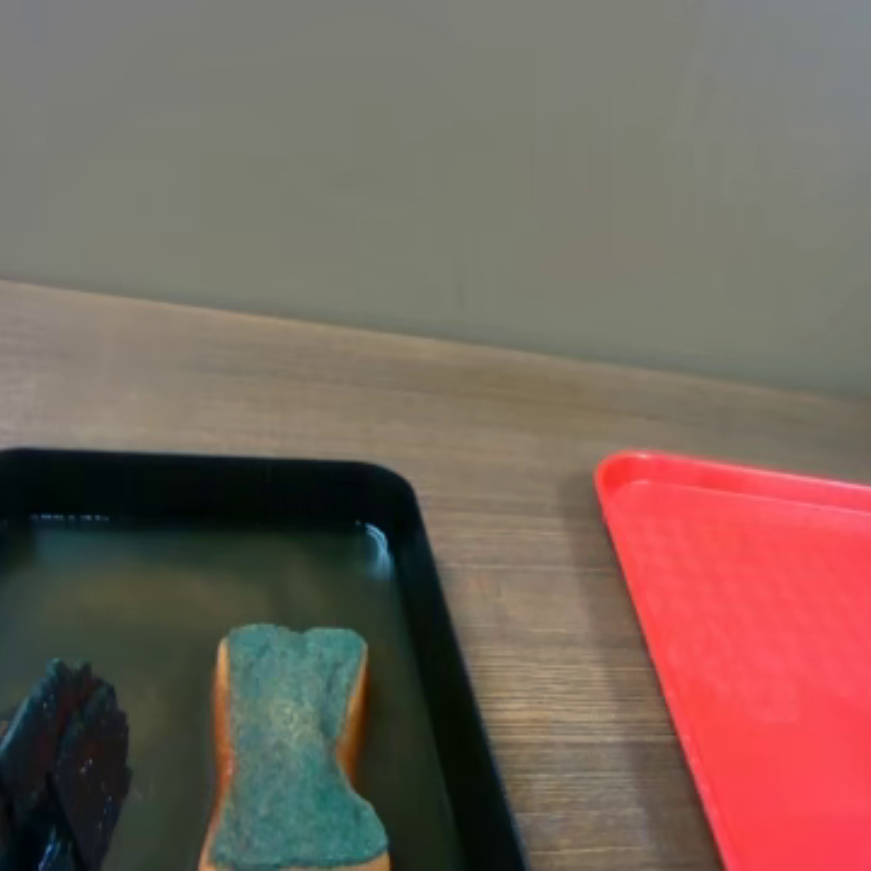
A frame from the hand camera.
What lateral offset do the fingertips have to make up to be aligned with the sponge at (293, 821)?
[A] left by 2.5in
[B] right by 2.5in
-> A
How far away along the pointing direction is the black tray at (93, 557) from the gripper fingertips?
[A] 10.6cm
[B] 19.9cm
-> B
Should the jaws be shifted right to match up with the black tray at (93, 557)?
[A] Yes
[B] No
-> B
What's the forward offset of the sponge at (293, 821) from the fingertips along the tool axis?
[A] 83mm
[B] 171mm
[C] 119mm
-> A
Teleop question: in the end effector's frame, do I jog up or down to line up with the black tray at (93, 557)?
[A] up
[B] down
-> B
